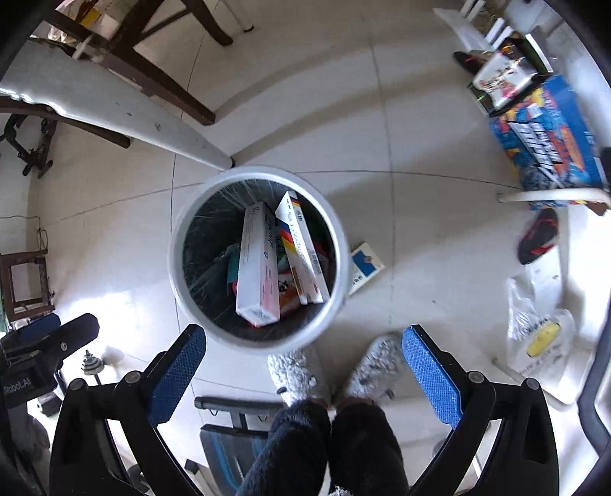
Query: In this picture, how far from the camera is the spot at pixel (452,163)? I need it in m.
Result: 0.47 m
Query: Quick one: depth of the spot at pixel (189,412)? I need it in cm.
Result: 67 cm
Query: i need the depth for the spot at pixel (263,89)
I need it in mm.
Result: 530 mm
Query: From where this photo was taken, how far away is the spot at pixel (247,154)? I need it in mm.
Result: 553 mm
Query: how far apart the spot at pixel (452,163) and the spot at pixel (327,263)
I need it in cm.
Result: 45 cm
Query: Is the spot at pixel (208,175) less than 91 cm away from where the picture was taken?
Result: Yep
